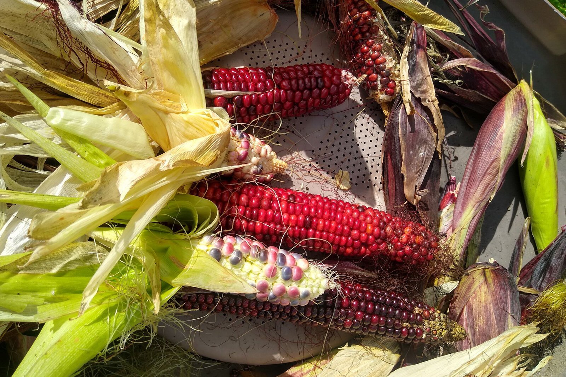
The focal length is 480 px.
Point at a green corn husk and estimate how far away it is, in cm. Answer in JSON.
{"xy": [542, 181], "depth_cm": 35.5}
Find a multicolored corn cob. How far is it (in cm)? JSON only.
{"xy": [345, 313], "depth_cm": 29.5}
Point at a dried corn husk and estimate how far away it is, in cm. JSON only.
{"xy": [414, 136], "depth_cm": 32.2}
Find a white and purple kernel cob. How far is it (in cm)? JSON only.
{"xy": [268, 269], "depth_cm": 26.5}
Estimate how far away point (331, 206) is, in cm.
29.1
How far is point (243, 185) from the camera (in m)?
0.284
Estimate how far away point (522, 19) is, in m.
0.373
